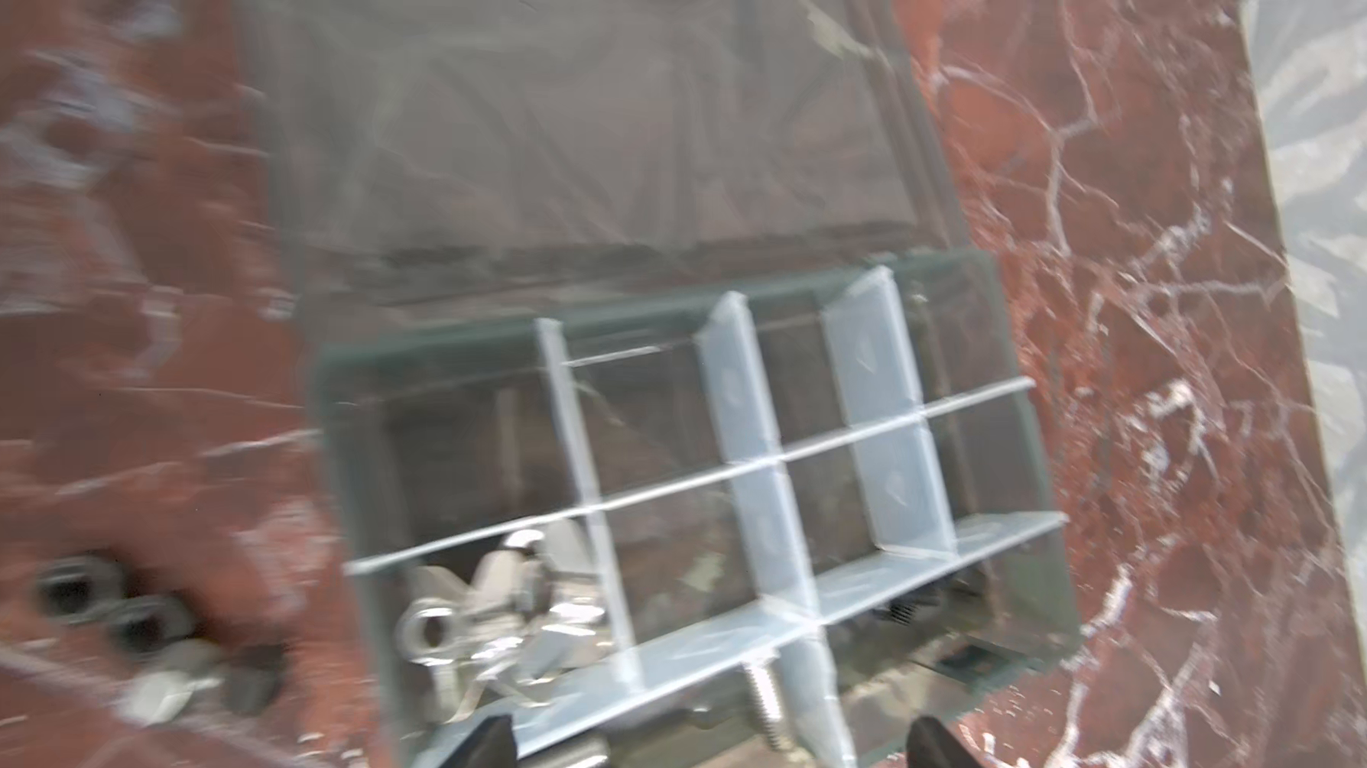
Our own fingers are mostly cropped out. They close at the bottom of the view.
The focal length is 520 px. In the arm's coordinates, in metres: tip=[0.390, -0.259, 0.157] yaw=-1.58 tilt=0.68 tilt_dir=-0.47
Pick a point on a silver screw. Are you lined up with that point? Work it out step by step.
Silver screw: at (769, 708)
Spot straight below the gripper: (625, 649)
Offset right in the picture ≈ 0.072 m
Offset up in the picture ≈ -0.037 m
Picture right, in the arm's axes = (cos(yaw), sin(yaw)) = (cos(-1.58), sin(-1.58)) = (-0.009, -1.000)
Picture up, in the arm's axes = (-sin(yaw), cos(yaw)) = (1.000, -0.009)
Move = offset right * picture right + offset up * picture up = 0.072 * (-0.009, -1.000) + (-0.037) * (1.000, -0.009) = (-0.038, -0.072) m
Goal = tip + move = (0.390, -0.259) + (-0.038, -0.072) = (0.352, -0.331) m
Length of the move = sqrt((-0.038)^2 + (-0.072)^2) = 0.081 m
Lined up (within 0.02 m)? 0.081 >= 0.02, so no
